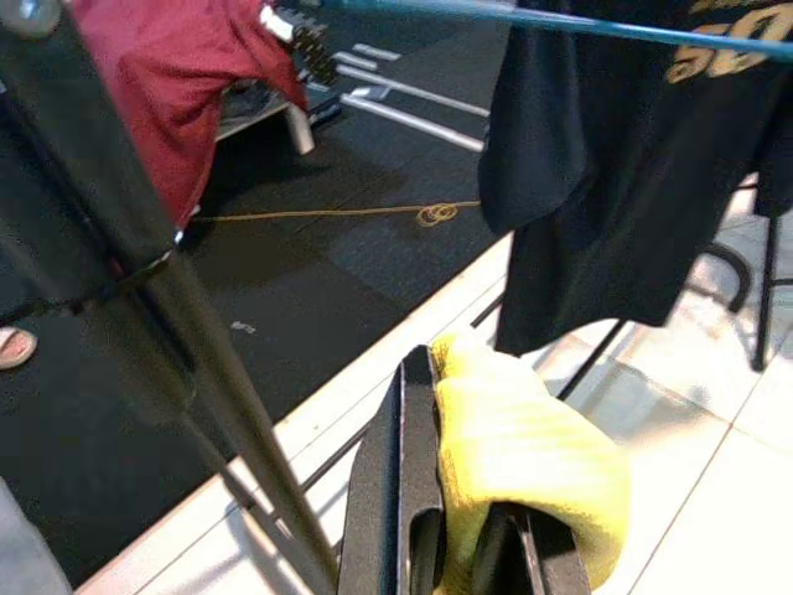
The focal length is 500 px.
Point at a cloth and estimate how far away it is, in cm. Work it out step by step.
Position in the image: (516, 445)
Edge pixels: (439, 463), (626, 459)
Span in pixels = sqrt((626 - 439)**2 + (463 - 459)**2) = 187 px
Actual span ~ 2.7 cm
Distance = focal length * actual span / span in pixels = 500 * 2.7 / 187 = 7.2 cm
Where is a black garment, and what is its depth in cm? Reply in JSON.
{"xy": [623, 141], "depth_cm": 52.5}
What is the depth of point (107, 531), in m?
0.871
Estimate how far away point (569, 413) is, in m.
0.075
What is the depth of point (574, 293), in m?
0.645
